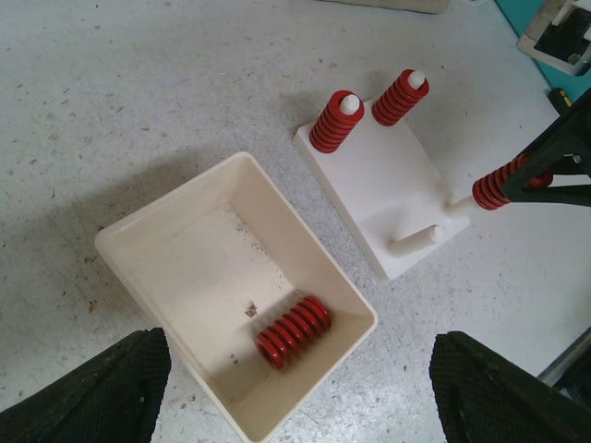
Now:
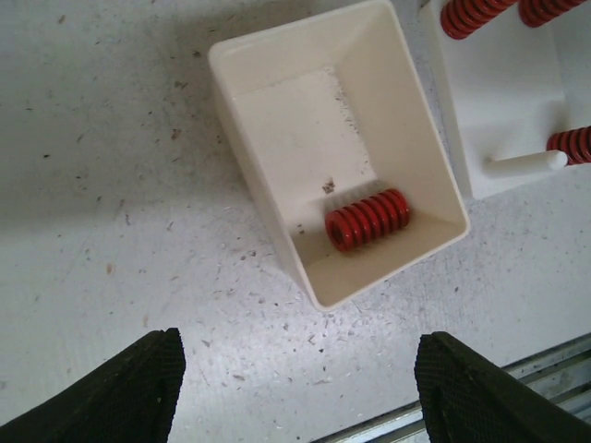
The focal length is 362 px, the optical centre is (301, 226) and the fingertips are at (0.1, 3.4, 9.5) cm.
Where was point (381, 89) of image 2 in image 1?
[268, 217]
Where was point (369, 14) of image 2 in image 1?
[237, 164]
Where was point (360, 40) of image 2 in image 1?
[239, 182]
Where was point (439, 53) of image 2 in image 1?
[317, 167]
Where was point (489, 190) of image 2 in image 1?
[402, 267]
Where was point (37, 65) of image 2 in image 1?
out of view
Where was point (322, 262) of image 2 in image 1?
[262, 386]
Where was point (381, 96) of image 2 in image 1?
[270, 222]
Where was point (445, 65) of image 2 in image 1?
[326, 176]
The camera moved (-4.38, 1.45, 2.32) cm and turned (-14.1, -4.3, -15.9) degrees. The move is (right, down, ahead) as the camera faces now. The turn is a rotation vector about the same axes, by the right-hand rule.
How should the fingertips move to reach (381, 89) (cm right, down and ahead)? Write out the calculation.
In image 1: (268, 217)
Lens distortion: small
With the camera's turn undone = (268, 217) rotated by (14.1, 4.3, 15.9) degrees = (311, 121)
Shift in x = 311 − 381 = -70 px
Pixels from centre = 311 − 301 = 10 px
Depth = (focal length × move right − pixels from centre × move ahead) ÷ shift = (362 × (-4.38) − 10 × 2.32) ÷ (-70) = (-1585.56 − 23.2) ÷ (-70) = -1608.76 ÷ (-70) = 23.0 cm
Right of the camera = (x − centre x) × depth ÷ focal length = (381 − 301) × 23.0 ÷ 362 = 5.1 cm
Down from the camera = (y − centre y) × depth ÷ focal length = (89 − 226) × 23.0 ÷ 362 = -8.7 cm
Offset = (right, down, depth) − fingertips = (5.1, -8.7, 23.0) − (0.1, 3.4, 9.5) = (5.0, -12.1, 13.5) cm
Between the fingers? no
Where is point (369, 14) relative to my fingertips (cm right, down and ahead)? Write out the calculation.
In image 1: (237, 164)
Lens distortion: small
With the camera's turn undone = (237, 164) rotated by (14.1, 4.3, 15.9) degrees = (294, 55)
Shift in x = 294 − 369 = -75 px
Pixels from centre = 294 − 301 = -7 px
Depth = (focal length × move right − pixels from centre × move ahead) ÷ shift = (362 × (-4.38) − (-7) × 2.32) ÷ (-75) = (-1585.56 − (-16.24)) ÷ (-75) = -1569.32 ÷ (-75) = 20.9 cm
Right of the camera ≈ 4.0 cm
Down from the camera ≈ -12.4 cm
Offset = (right, down, depth) − fingertips = (4.0, -12.4, 20.9) − (0.1, 3.4, 9.5) = (3.9, -15.8, 11.4) cm
Between the fingers? no
